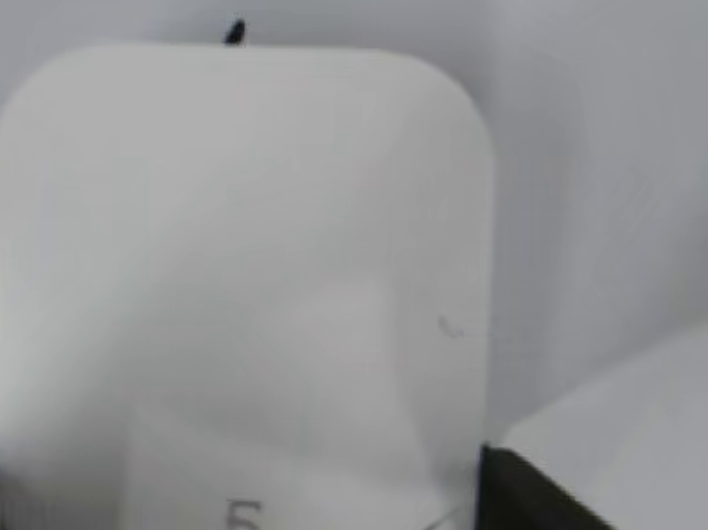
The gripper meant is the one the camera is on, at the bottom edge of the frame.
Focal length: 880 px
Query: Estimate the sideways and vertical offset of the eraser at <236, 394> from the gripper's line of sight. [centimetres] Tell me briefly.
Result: Shift it 0.2 cm right and 2.1 cm up.
